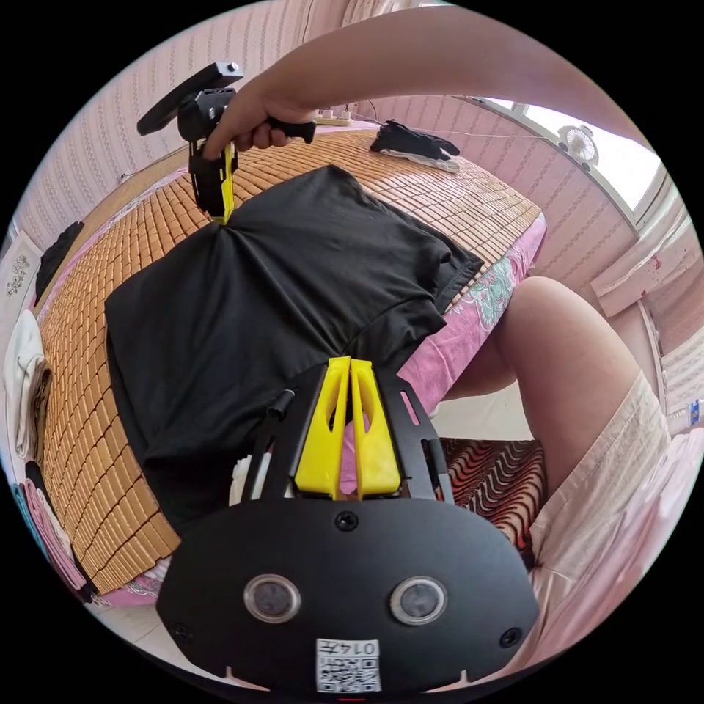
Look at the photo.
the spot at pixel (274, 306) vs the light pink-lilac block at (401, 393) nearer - Not in this picture.
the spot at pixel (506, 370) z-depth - 42.5 cm.
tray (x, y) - Not found.
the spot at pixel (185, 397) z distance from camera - 19.6 cm.
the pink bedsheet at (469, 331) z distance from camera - 30.5 cm.
